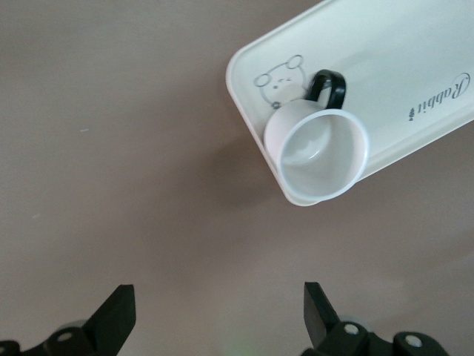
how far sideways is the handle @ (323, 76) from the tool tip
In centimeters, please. right 9.9cm
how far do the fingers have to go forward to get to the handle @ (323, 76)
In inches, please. 6.1in
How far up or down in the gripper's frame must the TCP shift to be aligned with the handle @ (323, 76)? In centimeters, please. up 16.1cm
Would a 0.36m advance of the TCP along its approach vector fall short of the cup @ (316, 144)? no
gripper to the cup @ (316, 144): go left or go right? right
